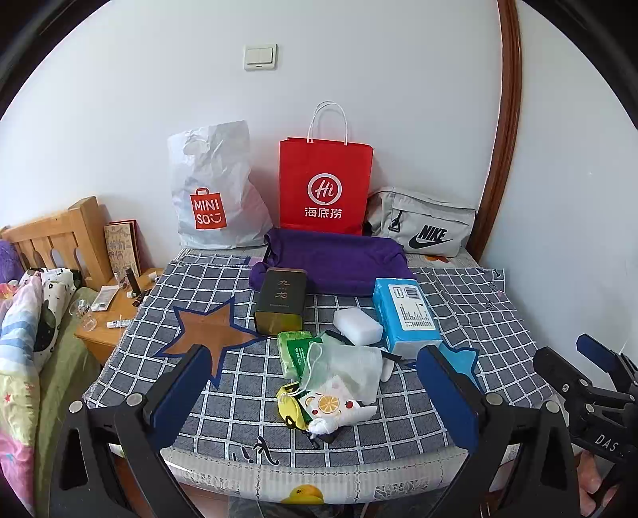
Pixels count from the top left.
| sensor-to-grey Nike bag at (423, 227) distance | 0.63 m |
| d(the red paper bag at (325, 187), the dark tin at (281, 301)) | 0.33 m |
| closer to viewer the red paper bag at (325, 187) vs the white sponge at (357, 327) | The white sponge |
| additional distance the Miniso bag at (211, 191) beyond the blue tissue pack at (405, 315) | 0.09 m |
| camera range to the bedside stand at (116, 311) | 0.61 m |
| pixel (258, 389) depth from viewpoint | 0.33 m |
